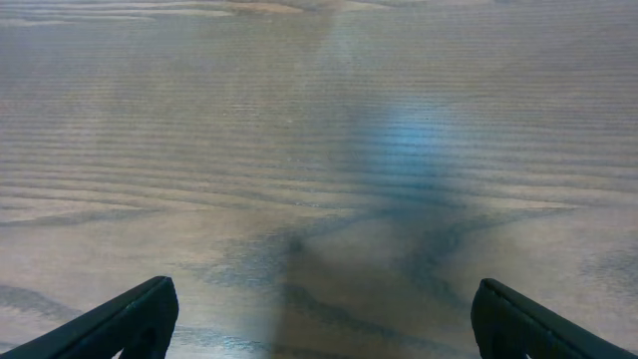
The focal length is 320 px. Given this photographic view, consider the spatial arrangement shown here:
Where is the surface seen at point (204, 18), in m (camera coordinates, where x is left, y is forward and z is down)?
(0.101, 0.280, -0.141)

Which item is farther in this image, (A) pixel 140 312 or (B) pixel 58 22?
(B) pixel 58 22

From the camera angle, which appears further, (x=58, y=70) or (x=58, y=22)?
(x=58, y=22)

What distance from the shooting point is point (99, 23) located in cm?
28.7

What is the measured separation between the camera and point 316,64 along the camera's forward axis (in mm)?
248

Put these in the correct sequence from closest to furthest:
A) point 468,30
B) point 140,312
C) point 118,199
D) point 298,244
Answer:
point 140,312 < point 298,244 < point 118,199 < point 468,30

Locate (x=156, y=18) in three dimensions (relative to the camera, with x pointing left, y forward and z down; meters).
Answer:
(0.146, 0.284, -0.144)

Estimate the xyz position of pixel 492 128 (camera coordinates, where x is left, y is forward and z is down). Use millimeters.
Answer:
(-114, 213, -35)

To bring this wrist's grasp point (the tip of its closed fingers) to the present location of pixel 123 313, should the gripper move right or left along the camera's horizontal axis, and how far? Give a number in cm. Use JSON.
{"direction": "left", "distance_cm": 4.3}

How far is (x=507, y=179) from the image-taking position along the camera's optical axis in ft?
0.65

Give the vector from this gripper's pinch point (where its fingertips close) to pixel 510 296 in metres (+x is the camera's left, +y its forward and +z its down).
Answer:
(-0.048, -0.016, -0.005)

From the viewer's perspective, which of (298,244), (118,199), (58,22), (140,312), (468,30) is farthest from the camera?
(58,22)

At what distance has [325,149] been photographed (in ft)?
0.70

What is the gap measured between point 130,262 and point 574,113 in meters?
0.30

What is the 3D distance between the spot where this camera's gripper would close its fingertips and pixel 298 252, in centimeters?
9.3

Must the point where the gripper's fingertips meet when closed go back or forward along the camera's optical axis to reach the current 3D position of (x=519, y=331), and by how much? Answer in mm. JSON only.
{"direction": "back", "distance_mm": 22}

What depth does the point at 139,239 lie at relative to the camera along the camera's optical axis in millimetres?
197

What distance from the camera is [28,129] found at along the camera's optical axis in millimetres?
240

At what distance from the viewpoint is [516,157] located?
0.666 ft

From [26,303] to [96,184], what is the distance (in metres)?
0.08

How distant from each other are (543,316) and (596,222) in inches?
6.16

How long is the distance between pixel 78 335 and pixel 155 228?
150 mm

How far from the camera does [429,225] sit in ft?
0.62

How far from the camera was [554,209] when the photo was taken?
0.19 m

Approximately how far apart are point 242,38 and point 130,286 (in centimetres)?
20.1

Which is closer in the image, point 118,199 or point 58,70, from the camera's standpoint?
point 118,199

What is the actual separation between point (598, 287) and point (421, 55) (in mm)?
183
